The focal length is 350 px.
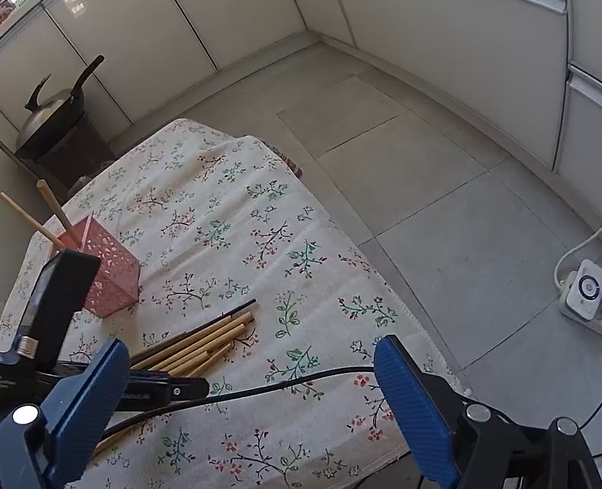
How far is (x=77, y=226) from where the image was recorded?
14.07 inches

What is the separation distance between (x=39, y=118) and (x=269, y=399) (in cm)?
109.1

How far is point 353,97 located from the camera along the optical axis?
0.961m

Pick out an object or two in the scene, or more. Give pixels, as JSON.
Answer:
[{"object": "black cable", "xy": [259, 391]}]

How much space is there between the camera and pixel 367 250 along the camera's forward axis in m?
0.644

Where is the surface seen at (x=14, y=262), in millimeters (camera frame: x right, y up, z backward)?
(-825, -51, -763)

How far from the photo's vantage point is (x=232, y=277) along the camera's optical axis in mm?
356

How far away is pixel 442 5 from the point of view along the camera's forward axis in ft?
1.659

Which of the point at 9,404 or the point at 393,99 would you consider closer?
the point at 9,404

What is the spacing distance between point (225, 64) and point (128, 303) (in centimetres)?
114.4

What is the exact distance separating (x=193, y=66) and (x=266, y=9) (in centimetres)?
36.2

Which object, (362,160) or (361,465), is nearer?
(361,465)

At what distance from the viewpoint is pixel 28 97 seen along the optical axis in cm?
92.6

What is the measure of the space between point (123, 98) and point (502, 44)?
1.242 metres

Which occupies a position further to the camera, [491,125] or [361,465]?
[491,125]

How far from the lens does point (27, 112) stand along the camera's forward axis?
95.8 centimetres

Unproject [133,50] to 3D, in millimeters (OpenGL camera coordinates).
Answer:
(-580, 718, -1020)

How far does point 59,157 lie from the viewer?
2.996 feet
